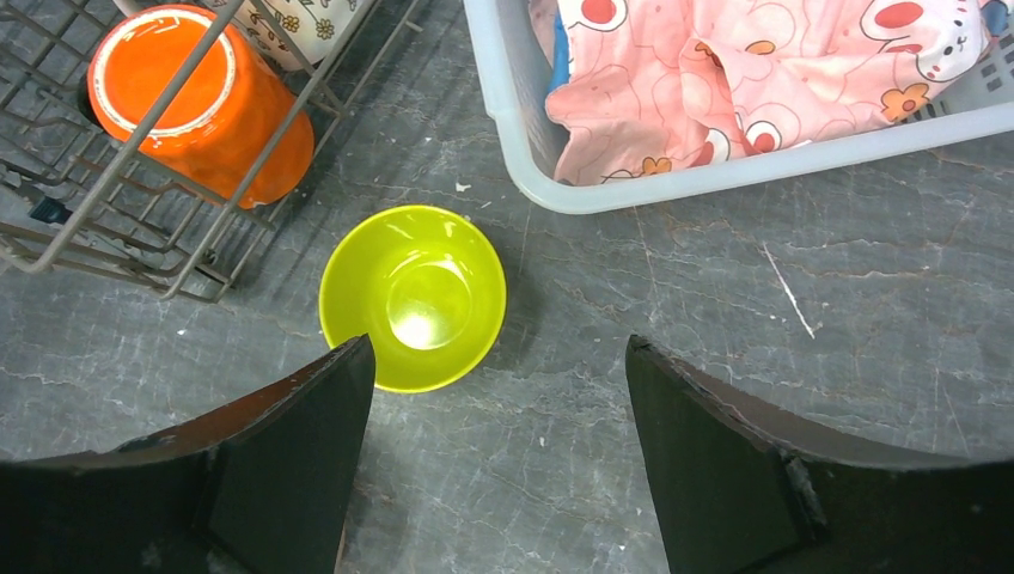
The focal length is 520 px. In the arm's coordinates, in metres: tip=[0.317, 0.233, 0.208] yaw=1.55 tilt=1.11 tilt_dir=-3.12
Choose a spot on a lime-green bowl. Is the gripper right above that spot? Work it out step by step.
Lime-green bowl: at (413, 286)
Spot straight below the gripper: (528, 379)
Gap right in the picture ≈ -0.077 m
Gap up in the picture ≈ 0.061 m
Picture right, in the arm's axes = (cos(yaw), sin(yaw)) = (cos(1.55), sin(1.55)) = (0.021, 1.000)
Picture up, in the arm's axes = (-sin(yaw), cos(yaw)) = (-1.000, 0.021)
Move = gap right × picture right + gap up × picture up = -0.077 × (0.021, 1.000) + 0.061 × (-1.000, 0.021) = (-0.063, -0.076) m
New position = tip + move = (0.317, 0.233) + (-0.063, -0.076) = (0.254, 0.157) m
Distance to move = √((-0.063)² + (-0.076)²) = 0.099 m
Lined up (within 0.02 m)? 0.099 ≥ 0.02, so no
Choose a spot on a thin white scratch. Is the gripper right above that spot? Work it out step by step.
Thin white scratch: at (787, 289)
Spot straight below the gripper: (528, 379)
Gap right in the picture ≈ 0.171 m
Gap up in the picture ≈ 0.058 m
Picture right, in the arm's axes = (cos(yaw), sin(yaw)) = (cos(1.55), sin(1.55)) = (0.021, 1.000)
Picture up, in the arm's axes = (-sin(yaw), cos(yaw)) = (-1.000, 0.021)
Move = gap right × picture right + gap up × picture up = 0.171 × (0.021, 1.000) + 0.058 × (-1.000, 0.021) = (-0.054, 0.172) m
New position = tip + move = (0.317, 0.233) + (-0.054, 0.172) = (0.263, 0.405) m
Distance to move = √((-0.054)² + 0.172²) = 0.180 m
Lined up (within 0.02 m)? 0.180 ≥ 0.02, so no
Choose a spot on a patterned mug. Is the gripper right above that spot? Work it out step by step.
Patterned mug: at (322, 30)
Spot straight below the gripper: (528, 379)
Gap right in the picture ≈ -0.122 m
Gap up in the picture ≈ 0.208 m
Picture right, in the arm's axes = (cos(yaw), sin(yaw)) = (cos(1.55), sin(1.55)) = (0.021, 1.000)
Picture up, in the arm's axes = (-sin(yaw), cos(yaw)) = (-1.000, 0.021)
Move = gap right × picture right + gap up × picture up = -0.122 × (0.021, 1.000) + 0.208 × (-1.000, 0.021) = (-0.211, -0.118) m
New position = tip + move = (0.317, 0.233) + (-0.211, -0.118) = (0.106, 0.115) m
Distance to move = √((-0.211)² + (-0.118)²) = 0.242 m
Lined up (within 0.02 m)? 0.242 ≥ 0.02, so no
